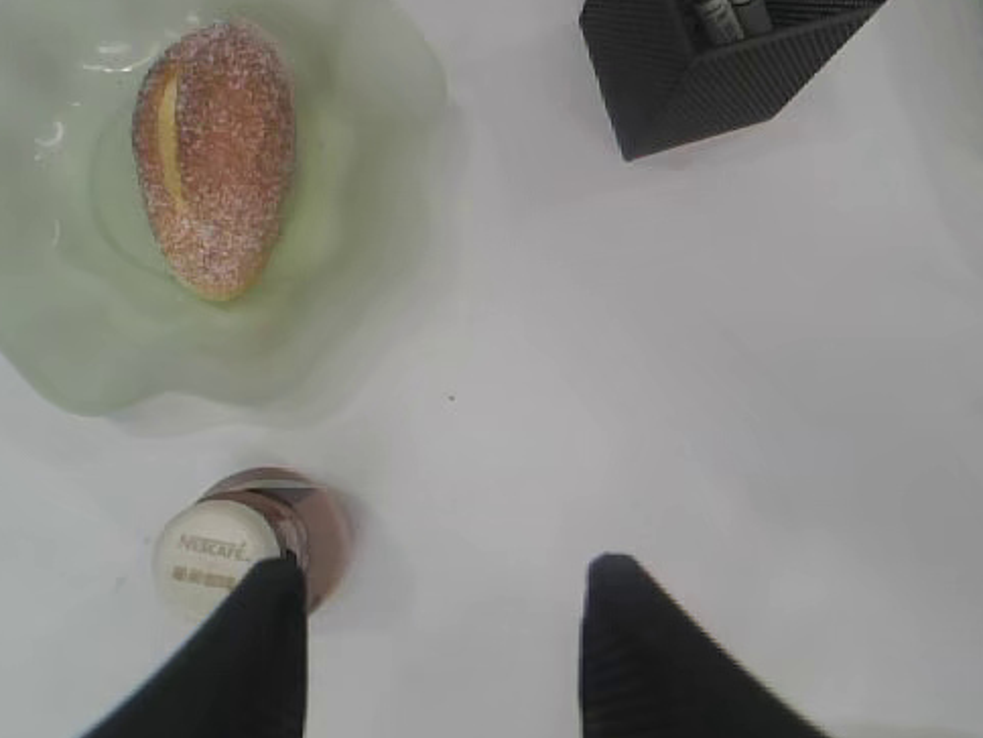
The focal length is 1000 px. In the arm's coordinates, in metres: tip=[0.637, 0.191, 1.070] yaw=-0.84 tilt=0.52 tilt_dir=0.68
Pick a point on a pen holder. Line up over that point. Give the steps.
Pen holder: pixel (675, 88)
Spot straight below the gripper: (413, 546)
Error right in the image ~ 0.094 m
Error up in the image ~ 0.171 m
Image right, in the arm's axes = (cos(yaw), sin(yaw)) = (cos(-0.84), sin(-0.84)) = (0.667, -0.745)
Image up, in the arm's axes = (-sin(yaw), cos(yaw)) = (0.745, 0.667)
Move = error right * image right + error up * image up = 0.094 * (0.667, -0.745) + 0.171 * (0.745, 0.667) = (0.190, 0.044) m
Goal = tip + move = (0.637, 0.191) + (0.190, 0.044) = (0.827, 0.235) m
Length of the move = sqrt(0.190**2 + 0.044**2) = 0.195 m
Already lined up (within 0.02 m)? 0.195 >= 0.02, so no
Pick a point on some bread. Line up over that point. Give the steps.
Bread: pixel (214, 104)
Spot straight below the gripper: (413, 546)
Error right in the image ~ -0.079 m
Error up in the image ~ 0.168 m
Image right, in the arm's axes = (cos(yaw), sin(yaw)) = (cos(-0.84), sin(-0.84)) = (0.667, -0.745)
Image up, in the arm's axes = (-sin(yaw), cos(yaw)) = (0.745, 0.667)
Move = error right * image right + error up * image up = -0.079 * (0.667, -0.745) + 0.168 * (0.745, 0.667) = (0.072, 0.171) m
Goal = tip + move = (0.637, 0.191) + (0.072, 0.171) = (0.709, 0.362) m
Length of the move = sqrt(0.072**2 + 0.171**2) = 0.186 m
Already lined up (within 0.02 m)? 0.186 >= 0.02, so no
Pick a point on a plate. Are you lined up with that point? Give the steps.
Plate: pixel (29, 247)
Spot straight below the gripper: (413, 546)
Error right in the image ~ -0.163 m
Error up in the image ~ 0.124 m
Image right, in the arm's axes = (cos(yaw), sin(yaw)) = (cos(-0.84), sin(-0.84)) = (0.667, -0.745)
Image up, in the arm's axes = (-sin(yaw), cos(yaw)) = (0.745, 0.667)
Move = error right * image right + error up * image up = -0.163 * (0.667, -0.745) + 0.124 * (0.745, 0.667) = (-0.016, 0.204) m
Goal = tip + move = (0.637, 0.191) + (-0.016, 0.204) = (0.621, 0.395) m
Length of the move = sqrt((-0.016)**2 + 0.204**2) = 0.205 m
Lined up (within 0.02 m)? 0.205 >= 0.02, so no
